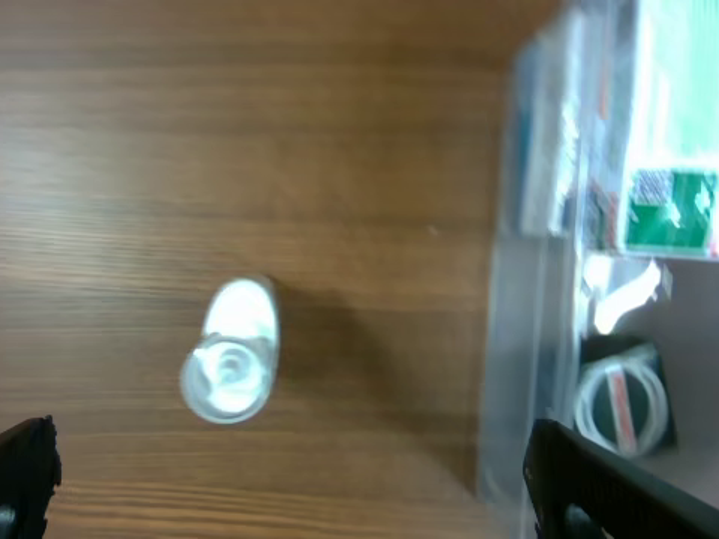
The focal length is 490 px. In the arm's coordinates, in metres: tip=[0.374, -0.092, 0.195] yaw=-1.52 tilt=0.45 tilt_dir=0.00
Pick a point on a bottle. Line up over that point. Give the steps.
Bottle: pixel (231, 355)
Going straight down, the gripper lands at: (284, 322)
Error right in the picture ~ -0.019 m
Error up in the picture ~ 0.004 m
Picture right, in the arm's axes = (cos(yaw), sin(yaw)) = (cos(-1.52), sin(-1.52)) = (0.051, -0.999)
Picture up, in the arm's axes = (-sin(yaw), cos(yaw)) = (0.999, 0.051)
Move = error right * picture right + error up * picture up = -0.019 * (0.051, -0.999) + 0.004 * (0.999, 0.051) = (0.003, 0.019) m
Target = tip + move = (0.374, -0.092) + (0.003, 0.019) = (0.377, -0.073) m
Distance to move = sqrt(0.003**2 + 0.019**2) = 0.019 m
Lined up before moving (within 0.02 m)? 0.019 < 0.02, so yes
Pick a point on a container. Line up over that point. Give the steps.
Container: pixel (517, 316)
Going straight down, the gripper lands at: (284, 322)
Error right in the picture ~ 0.146 m
Error up in the picture ~ 0.006 m
Picture right, in the arm's axes = (cos(yaw), sin(yaw)) = (cos(-1.52), sin(-1.52)) = (0.051, -0.999)
Picture up, in the arm's axes = (-sin(yaw), cos(yaw)) = (0.999, 0.051)
Move = error right * picture right + error up * picture up = 0.146 * (0.051, -0.999) + 0.006 * (0.999, 0.051) = (0.013, -0.146) m
Target = tip + move = (0.374, -0.092) + (0.013, -0.146) = (0.387, -0.238) m
Distance to move = sqrt(0.013**2 + (-0.146)**2) = 0.147 m
Lined up before moving (within 0.02 m)? 0.147 >= 0.02, so no
